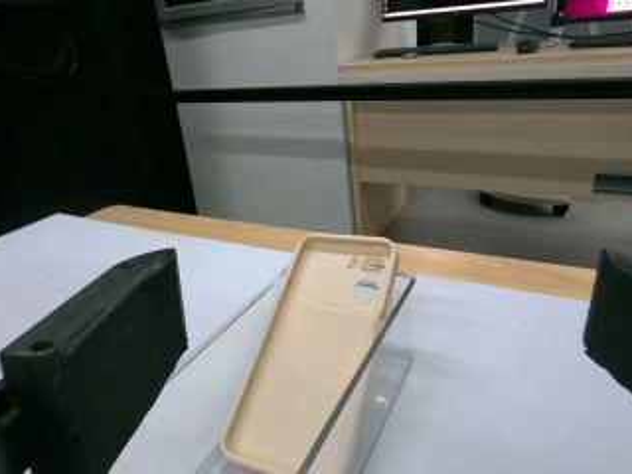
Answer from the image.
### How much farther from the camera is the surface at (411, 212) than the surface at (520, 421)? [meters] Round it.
1.8 meters

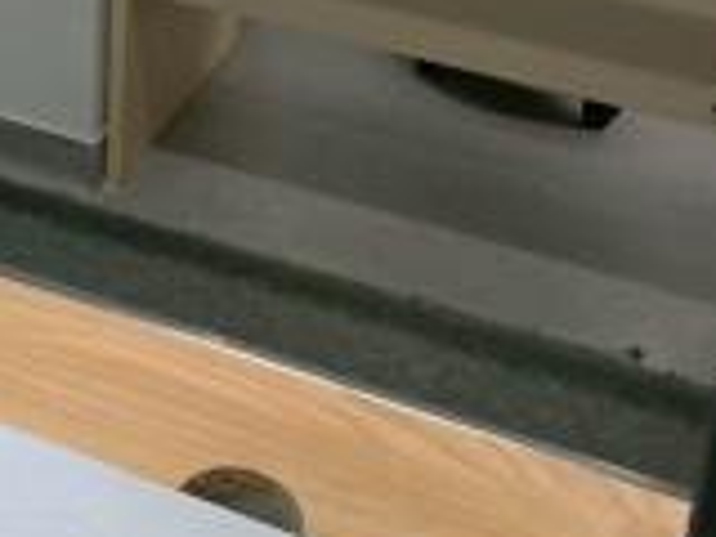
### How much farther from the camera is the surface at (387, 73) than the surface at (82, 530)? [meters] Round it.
1.7 meters

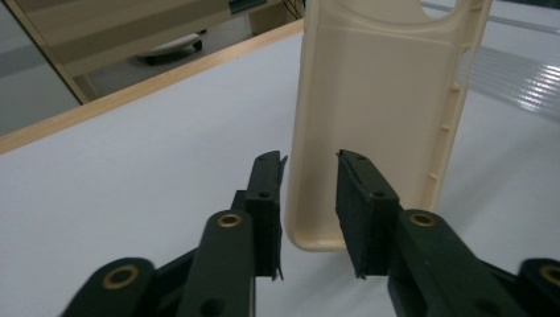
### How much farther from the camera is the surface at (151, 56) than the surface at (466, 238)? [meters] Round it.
1.8 meters

